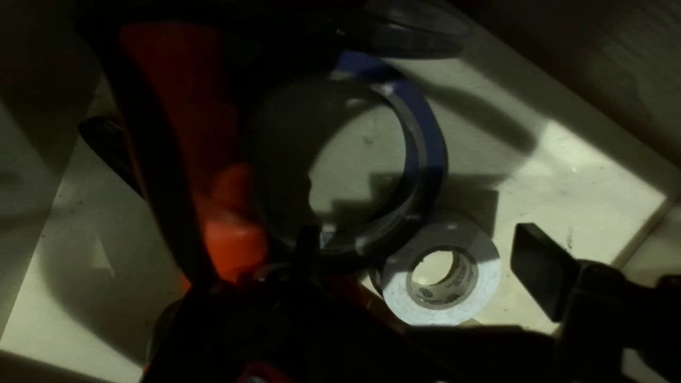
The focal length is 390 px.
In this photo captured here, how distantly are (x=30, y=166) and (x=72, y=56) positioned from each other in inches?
1.73

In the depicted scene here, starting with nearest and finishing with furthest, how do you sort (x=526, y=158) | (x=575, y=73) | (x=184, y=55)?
(x=184, y=55)
(x=575, y=73)
(x=526, y=158)

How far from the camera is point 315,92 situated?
6.68 inches

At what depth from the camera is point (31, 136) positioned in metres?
0.134

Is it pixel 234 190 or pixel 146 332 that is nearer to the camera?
pixel 234 190

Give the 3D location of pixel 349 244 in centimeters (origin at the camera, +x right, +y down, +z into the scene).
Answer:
(0.3, 2.4, 17.8)

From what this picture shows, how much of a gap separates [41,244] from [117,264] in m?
0.033

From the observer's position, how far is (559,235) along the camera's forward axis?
0.208 m

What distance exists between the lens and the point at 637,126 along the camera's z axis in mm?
177

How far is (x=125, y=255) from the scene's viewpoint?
0.613 feet

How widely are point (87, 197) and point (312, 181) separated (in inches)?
3.96

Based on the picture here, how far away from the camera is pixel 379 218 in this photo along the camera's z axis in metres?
0.185

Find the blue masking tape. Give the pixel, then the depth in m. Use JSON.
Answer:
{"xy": [430, 135], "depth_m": 0.160}

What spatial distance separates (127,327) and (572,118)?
0.244 metres

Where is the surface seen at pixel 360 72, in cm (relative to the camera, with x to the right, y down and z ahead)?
(0.7, -4.7, 15.0)

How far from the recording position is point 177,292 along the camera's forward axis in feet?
0.646

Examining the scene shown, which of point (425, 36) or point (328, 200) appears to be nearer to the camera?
point (425, 36)

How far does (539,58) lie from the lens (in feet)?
0.549

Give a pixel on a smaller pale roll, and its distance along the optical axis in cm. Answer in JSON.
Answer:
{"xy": [479, 285], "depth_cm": 19.1}
